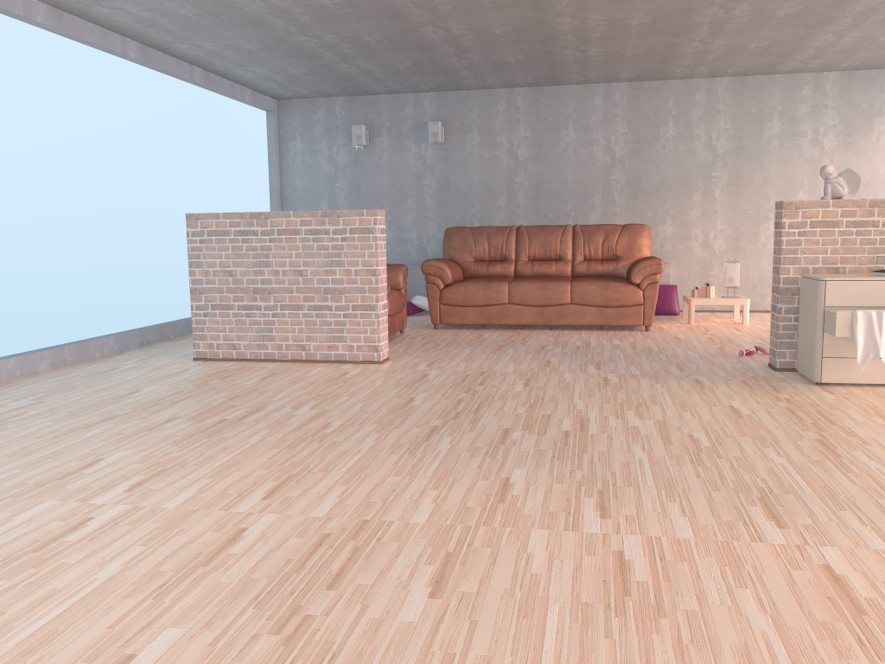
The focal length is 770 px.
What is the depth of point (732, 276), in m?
7.34
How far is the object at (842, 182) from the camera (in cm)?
469.0
